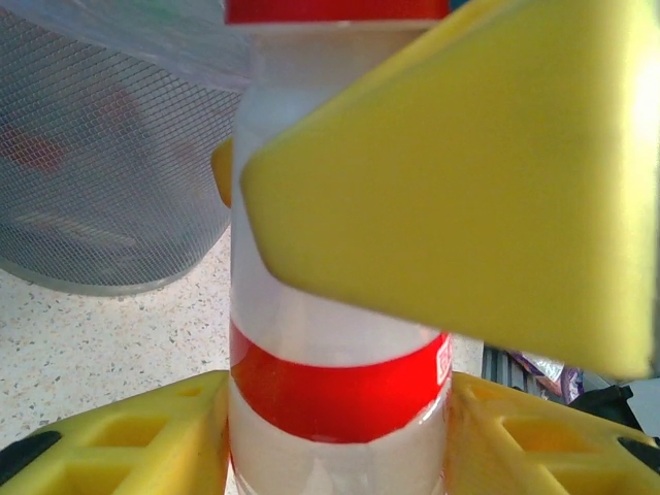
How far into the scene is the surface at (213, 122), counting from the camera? about 0.194 meters
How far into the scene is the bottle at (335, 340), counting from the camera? about 0.063 meters
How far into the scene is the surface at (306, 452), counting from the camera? about 0.069 meters
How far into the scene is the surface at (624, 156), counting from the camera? about 0.030 meters
